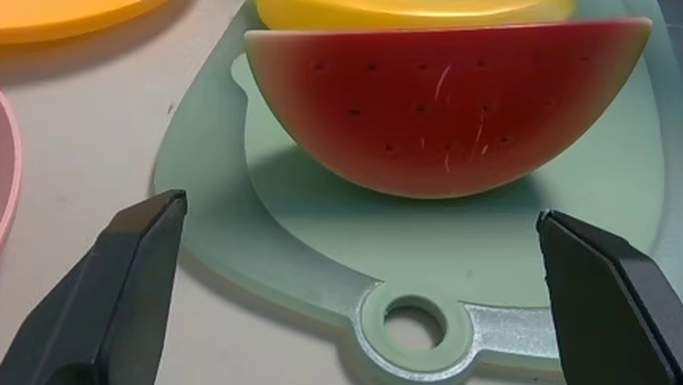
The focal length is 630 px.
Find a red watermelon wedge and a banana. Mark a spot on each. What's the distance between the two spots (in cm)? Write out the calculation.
Red watermelon wedge: pixel (431, 112), depth ≈ 19.3 cm
Banana: pixel (326, 5), depth ≈ 27.2 cm
Gap across the image ≈ 6.4 cm
Depth gap = 27.2 − 19.3 = 7.9 cm
Straight-line distance = √(gap across the image² + depth gap²) = √(6.4² + 7.9²) = 10.2 cm
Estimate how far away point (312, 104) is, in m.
0.190
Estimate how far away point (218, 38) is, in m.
0.289
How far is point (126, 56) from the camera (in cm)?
27.5
